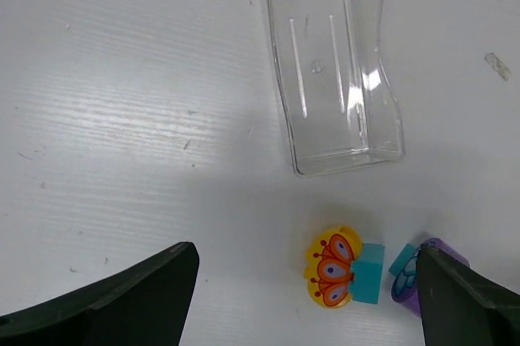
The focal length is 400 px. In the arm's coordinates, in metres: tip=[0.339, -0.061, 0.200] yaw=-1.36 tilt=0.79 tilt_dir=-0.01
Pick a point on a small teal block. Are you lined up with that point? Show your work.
Small teal block: pixel (368, 266)
Spot straight below the gripper: (258, 202)
Offset right in the picture ≈ 0.076 m
Offset up in the picture ≈ -0.044 m
Picture right, in the arm's axes = (cos(yaw), sin(yaw)) = (cos(-1.36), sin(-1.36)) = (0.209, -0.978)
Picture up, in the arm's axes = (-sin(yaw), cos(yaw)) = (0.978, 0.209)
Move = offset right × picture right + offset up × picture up = 0.076 × (0.209, -0.978) + (-0.044) × (0.978, 0.209) = (-0.027, -0.084) m
Target = tip + move = (0.339, -0.061) + (-0.027, -0.084) = (0.312, -0.145) m
Length of the move = √((-0.027)² + (-0.084)²) = 0.088 m
Lined up (within 0.02 m)? 0.088 ≥ 0.02, so no
